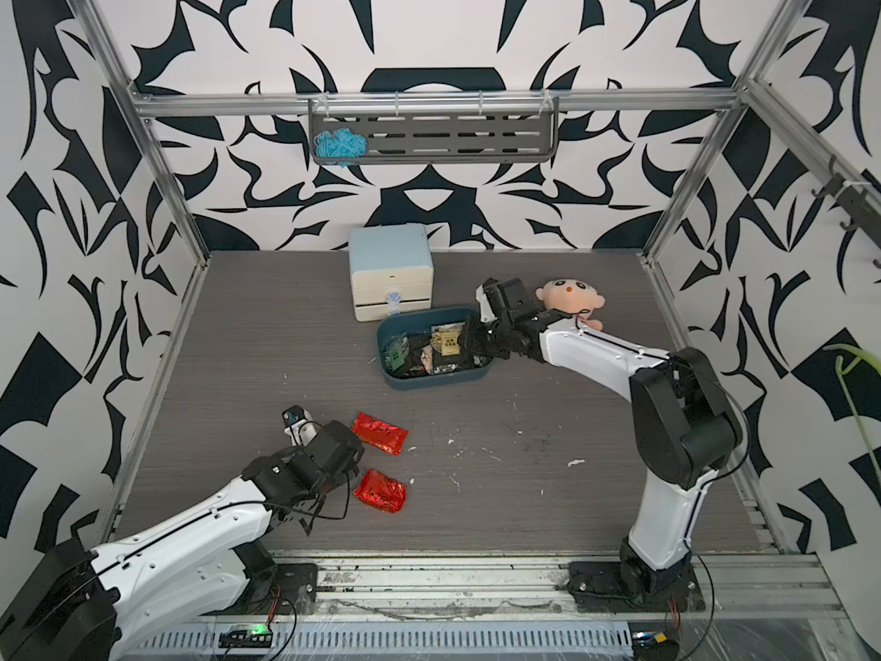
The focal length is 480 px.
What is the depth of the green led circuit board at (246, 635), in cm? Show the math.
Opposite edges: (218, 635), (273, 635)
True span: about 8.3 cm
Apparent span = 273 - 218 = 55 px
Depth = focal length * true span / apparent span = 480 * 8.3 / 55 = 72.4 cm
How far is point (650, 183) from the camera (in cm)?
111.5
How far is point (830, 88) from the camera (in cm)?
75.5
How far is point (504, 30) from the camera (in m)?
0.855
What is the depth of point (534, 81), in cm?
92.9
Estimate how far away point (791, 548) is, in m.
0.835
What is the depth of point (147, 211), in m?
1.029
